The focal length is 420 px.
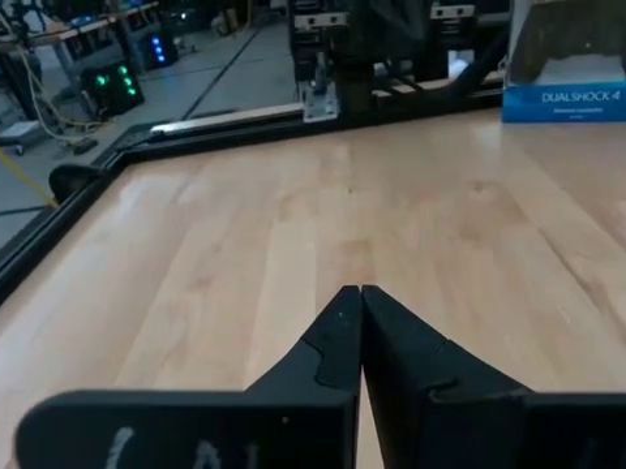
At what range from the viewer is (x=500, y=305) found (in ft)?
0.950

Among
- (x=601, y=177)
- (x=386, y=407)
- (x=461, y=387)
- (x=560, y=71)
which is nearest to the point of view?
(x=461, y=387)

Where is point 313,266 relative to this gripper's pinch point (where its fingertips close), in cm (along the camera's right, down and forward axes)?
(-1.1, 0.7, 25.4)

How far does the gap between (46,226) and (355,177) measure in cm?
36.2

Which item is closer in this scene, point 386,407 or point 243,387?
point 386,407

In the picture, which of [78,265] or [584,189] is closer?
[584,189]

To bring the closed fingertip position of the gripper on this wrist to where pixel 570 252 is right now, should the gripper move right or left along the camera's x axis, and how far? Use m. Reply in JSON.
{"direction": "right", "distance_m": 0.188}

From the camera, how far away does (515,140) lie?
0.500 metres

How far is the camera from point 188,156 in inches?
25.41

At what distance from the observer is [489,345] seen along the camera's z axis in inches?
10.40

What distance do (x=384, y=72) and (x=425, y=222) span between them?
343 millimetres

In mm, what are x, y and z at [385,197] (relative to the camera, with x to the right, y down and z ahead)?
(76, -39, 441)

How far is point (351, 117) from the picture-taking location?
0.611 metres

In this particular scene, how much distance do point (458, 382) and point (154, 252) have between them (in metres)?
0.412

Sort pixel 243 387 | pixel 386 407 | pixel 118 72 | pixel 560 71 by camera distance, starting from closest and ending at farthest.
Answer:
pixel 386 407 → pixel 243 387 → pixel 560 71 → pixel 118 72

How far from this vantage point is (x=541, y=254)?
32.5 cm

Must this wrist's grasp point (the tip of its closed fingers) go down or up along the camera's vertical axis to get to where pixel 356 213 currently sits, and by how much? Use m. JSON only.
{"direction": "up", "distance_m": 0.042}

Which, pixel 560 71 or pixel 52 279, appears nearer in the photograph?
pixel 52 279

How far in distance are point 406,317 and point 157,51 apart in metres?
6.498

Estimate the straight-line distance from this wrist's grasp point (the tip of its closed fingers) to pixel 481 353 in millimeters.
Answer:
185

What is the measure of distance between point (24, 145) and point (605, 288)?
474.3 cm

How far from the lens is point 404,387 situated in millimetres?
68

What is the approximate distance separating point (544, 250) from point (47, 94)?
16.054 ft

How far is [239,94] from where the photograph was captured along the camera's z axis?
4042 millimetres

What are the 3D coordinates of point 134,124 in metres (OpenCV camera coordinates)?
(-1.638, -1.016, 3.914)

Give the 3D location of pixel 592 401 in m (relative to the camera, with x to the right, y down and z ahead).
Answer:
(0.023, 0.014, 0.034)

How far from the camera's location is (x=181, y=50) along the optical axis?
6405mm
